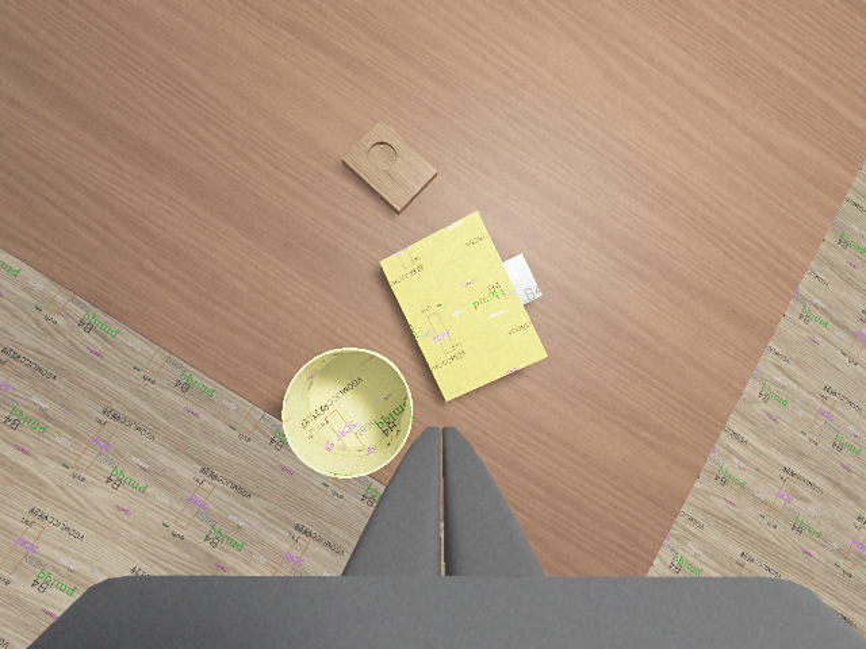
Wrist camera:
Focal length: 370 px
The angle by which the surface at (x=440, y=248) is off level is 15°.
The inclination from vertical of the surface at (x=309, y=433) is 2°.
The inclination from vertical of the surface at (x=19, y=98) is 90°.
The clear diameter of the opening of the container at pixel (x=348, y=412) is 9 cm.
